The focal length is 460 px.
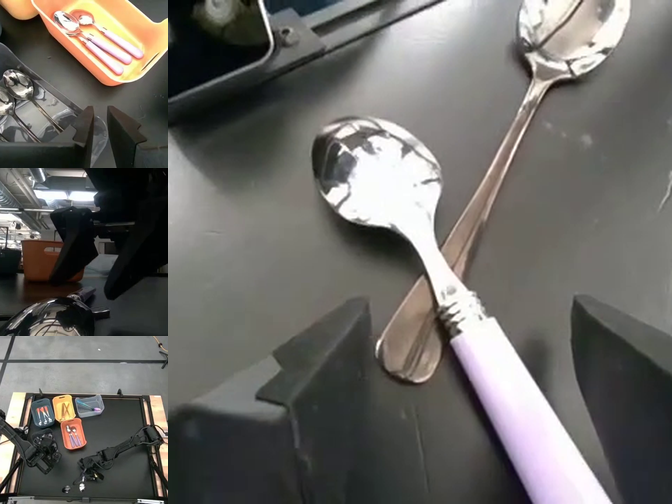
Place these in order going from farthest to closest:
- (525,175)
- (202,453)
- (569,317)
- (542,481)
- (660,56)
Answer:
(660,56)
(525,175)
(569,317)
(542,481)
(202,453)

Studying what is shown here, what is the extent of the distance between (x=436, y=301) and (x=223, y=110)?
9.9 centimetres

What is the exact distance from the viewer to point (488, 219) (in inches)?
5.64

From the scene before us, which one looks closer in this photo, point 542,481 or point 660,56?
point 542,481

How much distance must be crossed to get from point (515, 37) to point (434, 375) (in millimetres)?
137

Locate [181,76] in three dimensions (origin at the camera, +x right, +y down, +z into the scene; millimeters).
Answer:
(-72, -53, 137)

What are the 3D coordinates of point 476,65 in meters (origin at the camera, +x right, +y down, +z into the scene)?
(0.022, -0.071, 0.172)

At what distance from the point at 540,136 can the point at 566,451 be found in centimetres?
10.3

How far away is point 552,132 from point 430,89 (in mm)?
47

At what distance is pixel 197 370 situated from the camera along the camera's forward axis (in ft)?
0.387

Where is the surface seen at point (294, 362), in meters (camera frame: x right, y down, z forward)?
(-0.020, 0.017, 0.072)

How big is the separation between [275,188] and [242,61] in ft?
0.140

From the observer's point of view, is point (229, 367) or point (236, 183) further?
point (236, 183)

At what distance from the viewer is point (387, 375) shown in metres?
0.121

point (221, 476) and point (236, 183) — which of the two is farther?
point (236, 183)

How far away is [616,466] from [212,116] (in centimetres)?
15.4

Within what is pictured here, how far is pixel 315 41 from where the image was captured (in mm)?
166

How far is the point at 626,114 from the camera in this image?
16.6cm

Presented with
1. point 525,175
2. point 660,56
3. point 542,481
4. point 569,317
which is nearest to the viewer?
point 542,481

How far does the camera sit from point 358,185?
133 mm

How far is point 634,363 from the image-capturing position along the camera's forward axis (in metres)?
0.077

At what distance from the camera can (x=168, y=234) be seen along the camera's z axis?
0.134 metres

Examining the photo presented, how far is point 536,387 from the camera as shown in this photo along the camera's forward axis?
11.3cm
